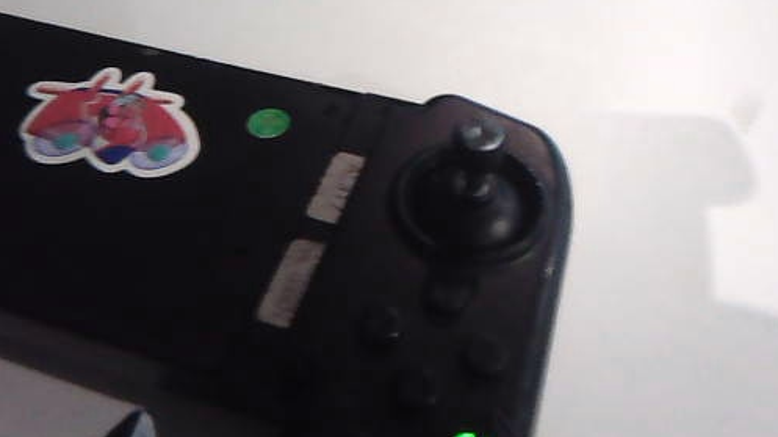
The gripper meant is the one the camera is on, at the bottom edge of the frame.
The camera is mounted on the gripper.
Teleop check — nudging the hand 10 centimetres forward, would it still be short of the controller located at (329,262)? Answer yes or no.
no
